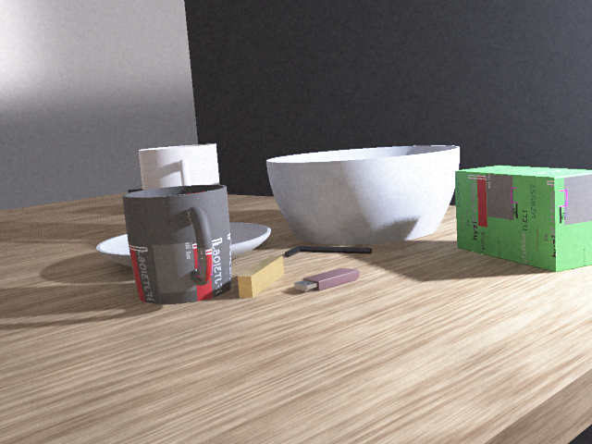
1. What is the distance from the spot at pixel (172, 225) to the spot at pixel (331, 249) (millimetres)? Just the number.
181
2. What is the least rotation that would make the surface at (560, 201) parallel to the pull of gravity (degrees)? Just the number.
0
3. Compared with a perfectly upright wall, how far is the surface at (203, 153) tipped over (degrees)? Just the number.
0
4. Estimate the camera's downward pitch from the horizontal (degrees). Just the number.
9
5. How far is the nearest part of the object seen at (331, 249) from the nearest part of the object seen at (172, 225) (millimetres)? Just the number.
85
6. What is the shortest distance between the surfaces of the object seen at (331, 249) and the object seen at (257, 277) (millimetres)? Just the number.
61
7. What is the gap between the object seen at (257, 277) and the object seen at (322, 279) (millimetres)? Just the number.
24
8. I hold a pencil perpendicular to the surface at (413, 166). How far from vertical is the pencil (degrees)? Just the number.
86
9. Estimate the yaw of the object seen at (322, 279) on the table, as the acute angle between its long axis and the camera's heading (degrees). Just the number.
51
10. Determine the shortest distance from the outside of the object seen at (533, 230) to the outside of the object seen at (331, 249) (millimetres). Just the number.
71
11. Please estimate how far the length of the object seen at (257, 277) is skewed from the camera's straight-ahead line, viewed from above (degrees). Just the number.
18
